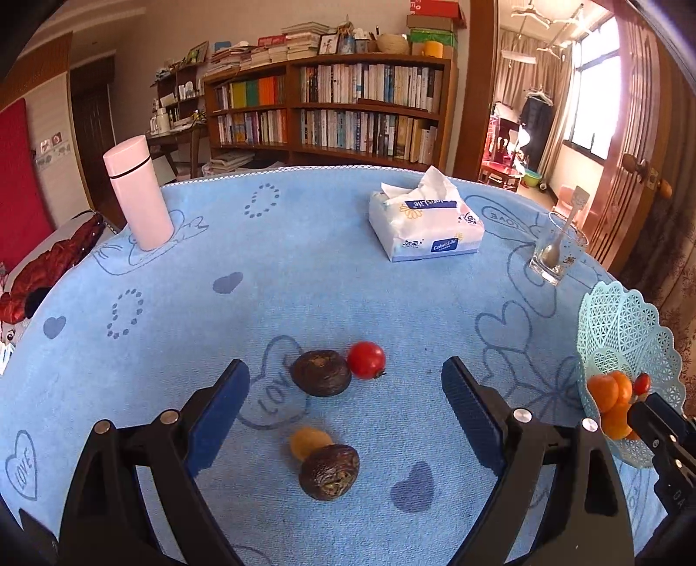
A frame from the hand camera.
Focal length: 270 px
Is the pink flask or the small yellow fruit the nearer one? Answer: The small yellow fruit.
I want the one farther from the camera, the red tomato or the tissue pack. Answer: The tissue pack.
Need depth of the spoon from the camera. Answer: 264 mm.
